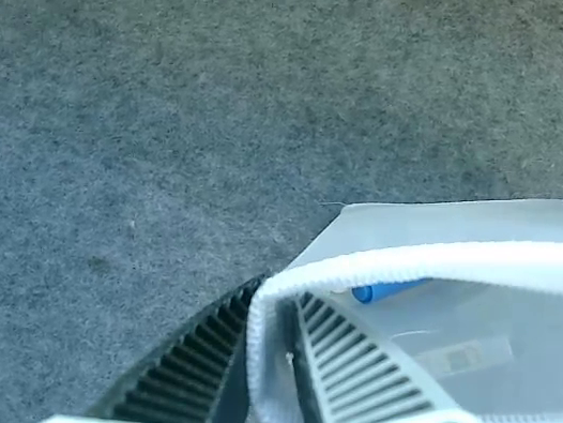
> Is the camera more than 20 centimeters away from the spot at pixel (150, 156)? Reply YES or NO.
YES
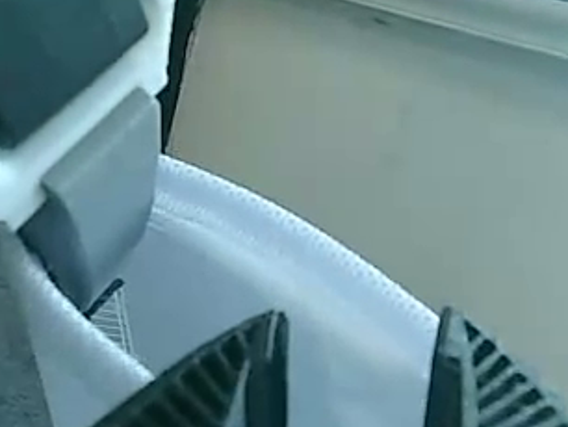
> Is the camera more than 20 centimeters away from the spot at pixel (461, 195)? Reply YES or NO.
YES
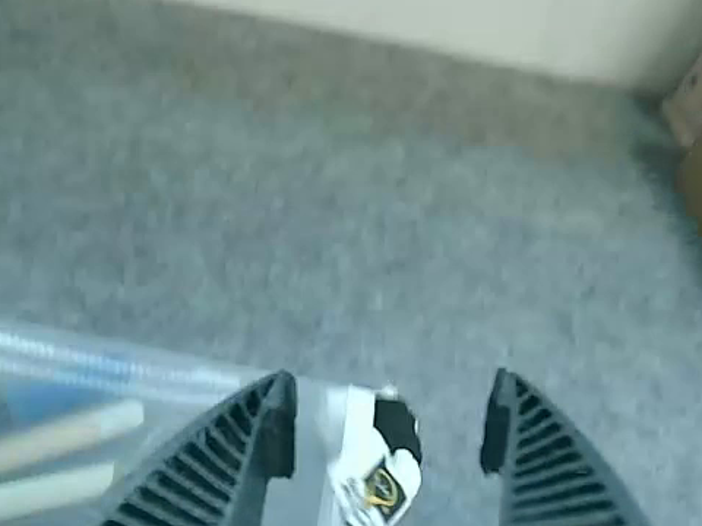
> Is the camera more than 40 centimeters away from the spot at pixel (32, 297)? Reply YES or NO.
NO
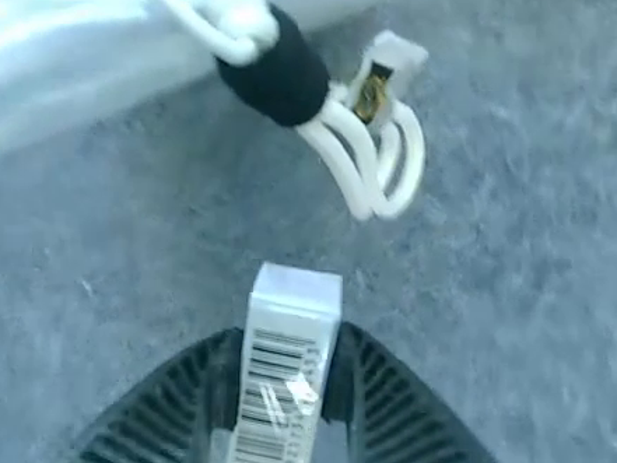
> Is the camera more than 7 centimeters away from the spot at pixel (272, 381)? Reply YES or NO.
YES
